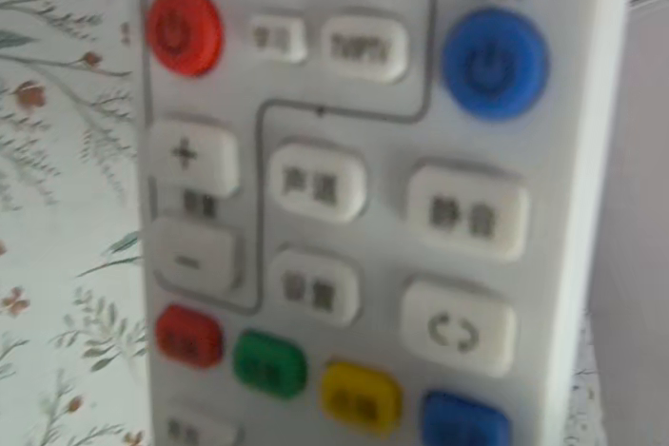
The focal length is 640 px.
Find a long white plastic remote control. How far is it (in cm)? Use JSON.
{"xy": [386, 38], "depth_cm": 5.9}
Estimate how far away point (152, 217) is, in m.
0.073
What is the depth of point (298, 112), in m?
0.064
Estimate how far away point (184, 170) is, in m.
0.069
